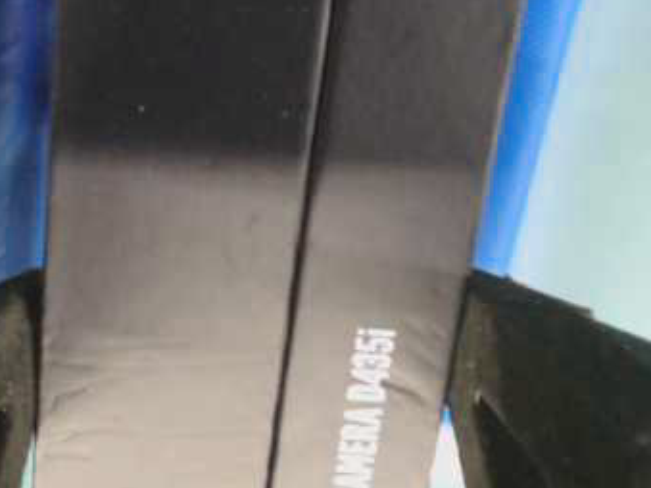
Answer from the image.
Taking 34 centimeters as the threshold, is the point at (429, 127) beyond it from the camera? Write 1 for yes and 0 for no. 0
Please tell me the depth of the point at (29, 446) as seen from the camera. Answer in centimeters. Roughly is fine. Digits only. 16
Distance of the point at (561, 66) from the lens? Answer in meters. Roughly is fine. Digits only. 0.26
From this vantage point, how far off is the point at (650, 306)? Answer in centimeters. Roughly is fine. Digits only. 21
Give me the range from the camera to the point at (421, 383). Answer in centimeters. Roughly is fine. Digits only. 15
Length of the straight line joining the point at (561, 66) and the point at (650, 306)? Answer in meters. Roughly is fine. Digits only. 0.07
